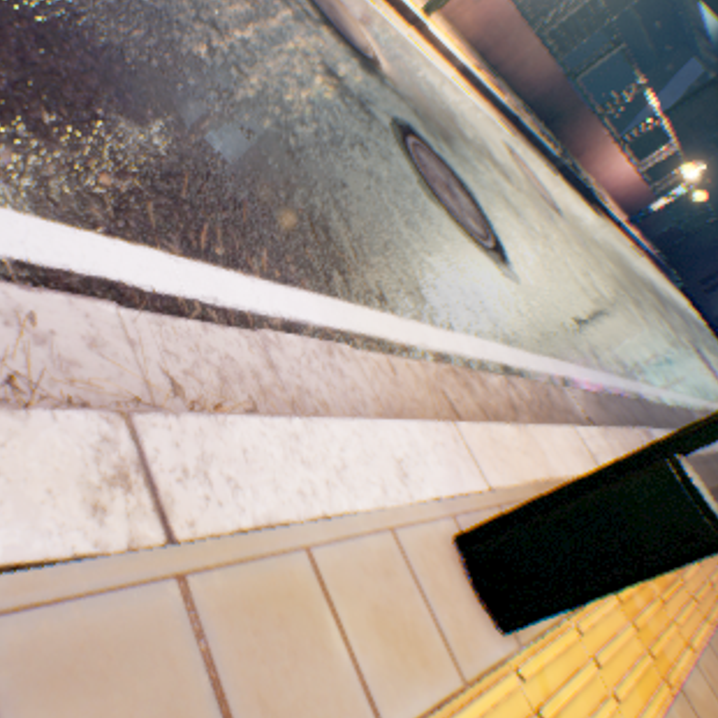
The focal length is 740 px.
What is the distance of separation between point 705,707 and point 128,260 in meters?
2.41

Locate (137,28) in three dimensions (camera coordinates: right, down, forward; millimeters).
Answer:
(-840, -1258, 2631)

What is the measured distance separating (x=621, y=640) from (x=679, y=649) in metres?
0.60

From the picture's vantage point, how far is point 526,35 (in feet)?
49.6

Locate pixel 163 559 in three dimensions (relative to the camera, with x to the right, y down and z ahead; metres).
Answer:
(-0.29, 0.29, 1.07)

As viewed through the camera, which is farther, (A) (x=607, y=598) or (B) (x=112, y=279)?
(A) (x=607, y=598)

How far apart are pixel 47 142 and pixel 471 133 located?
7.77 metres

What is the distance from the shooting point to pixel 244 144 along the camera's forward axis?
9.39 feet

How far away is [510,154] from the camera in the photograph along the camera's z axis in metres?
11.2

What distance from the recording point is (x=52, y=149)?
1.75 meters

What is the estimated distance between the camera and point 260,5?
4.36 metres

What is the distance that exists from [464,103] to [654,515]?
31.1 ft

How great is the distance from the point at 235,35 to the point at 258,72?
0.25 metres

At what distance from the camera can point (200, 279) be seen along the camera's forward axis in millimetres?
2022

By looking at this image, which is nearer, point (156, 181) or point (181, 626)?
point (181, 626)

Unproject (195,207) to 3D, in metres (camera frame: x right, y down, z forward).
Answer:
(-0.51, -0.48, 2.23)

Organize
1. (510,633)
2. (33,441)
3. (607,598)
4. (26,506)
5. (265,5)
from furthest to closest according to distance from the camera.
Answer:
(265,5) → (607,598) → (510,633) → (33,441) → (26,506)

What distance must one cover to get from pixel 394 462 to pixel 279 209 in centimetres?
127

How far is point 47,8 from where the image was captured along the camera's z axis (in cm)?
214

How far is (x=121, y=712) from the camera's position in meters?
0.89

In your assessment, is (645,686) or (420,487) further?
(645,686)

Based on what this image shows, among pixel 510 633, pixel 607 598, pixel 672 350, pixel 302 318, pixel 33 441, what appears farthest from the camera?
pixel 672 350

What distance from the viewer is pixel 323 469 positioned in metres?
1.59
